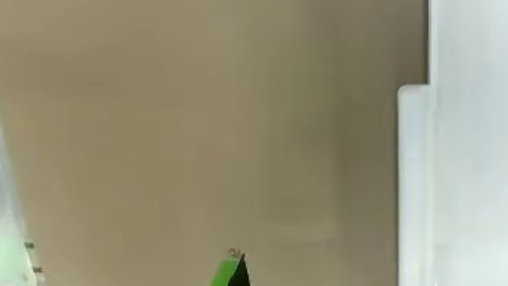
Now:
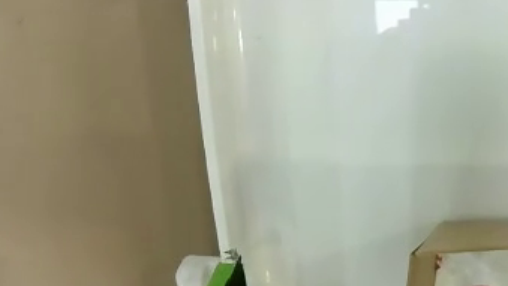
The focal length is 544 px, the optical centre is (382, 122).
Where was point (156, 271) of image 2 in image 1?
[350, 116]
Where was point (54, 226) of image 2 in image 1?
[262, 92]
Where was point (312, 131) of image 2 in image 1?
[477, 5]
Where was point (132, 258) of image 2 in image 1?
[331, 108]
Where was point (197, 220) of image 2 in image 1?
[390, 71]
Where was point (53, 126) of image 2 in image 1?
[279, 9]
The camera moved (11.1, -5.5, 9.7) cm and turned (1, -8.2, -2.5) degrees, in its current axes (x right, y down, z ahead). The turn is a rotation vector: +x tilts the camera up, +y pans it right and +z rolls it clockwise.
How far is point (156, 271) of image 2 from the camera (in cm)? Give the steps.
Same point in image 1: (350, 116)
Lens distortion: too large to triangulate
Estimated depth ≈ 19.1 cm
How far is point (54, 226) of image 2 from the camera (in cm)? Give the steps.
Same point in image 1: (262, 92)
Lens distortion: too large to triangulate
Estimated depth ≈ 19.0 cm
